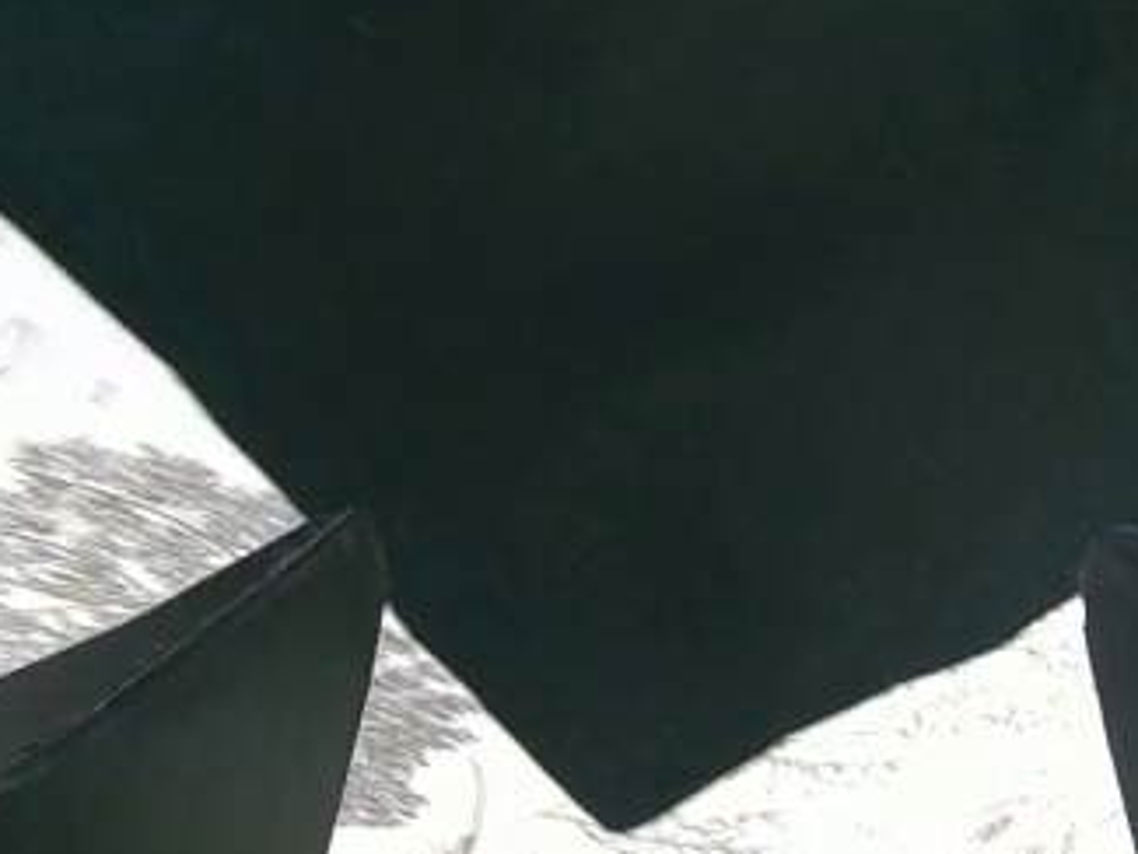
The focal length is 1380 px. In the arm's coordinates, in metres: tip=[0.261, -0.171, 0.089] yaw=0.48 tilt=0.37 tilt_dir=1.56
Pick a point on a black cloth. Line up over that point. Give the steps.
Black cloth: pixel (716, 61)
Spot straight below the gripper: (648, 260)
Gap right in the picture ≈ 0.011 m
Gap up in the picture ≈ 0.032 m
Picture right, in the arm's axes = (cos(yaw), sin(yaw)) = (cos(0.48), sin(0.48)) = (0.887, 0.462)
Picture up, in the arm's axes = (-sin(yaw), cos(yaw)) = (-0.462, 0.887)
Move = gap right × picture right + gap up × picture up = 0.011 × (0.887, 0.462) + 0.032 × (-0.462, 0.887) = (-0.005, 0.033) m
Target = tip + move = (0.261, -0.171) + (-0.005, 0.033) = (0.256, -0.138) m
Length of the move = √((-0.005)² + 0.033²) = 0.033 m
Lined up before the move (within 0.02 m)? 0.033 ≥ 0.02, so no
